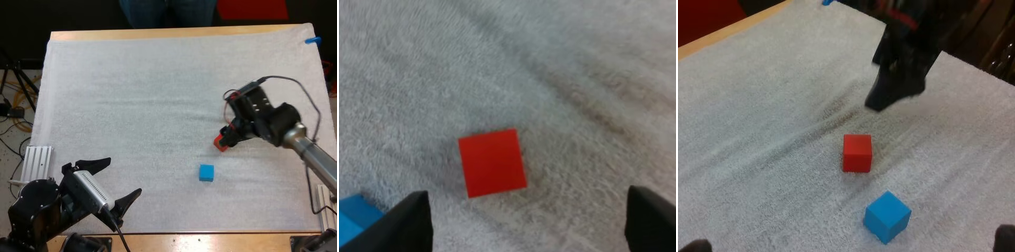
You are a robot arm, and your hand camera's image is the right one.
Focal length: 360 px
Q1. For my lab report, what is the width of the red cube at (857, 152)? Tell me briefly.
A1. About 1.7 inches across.

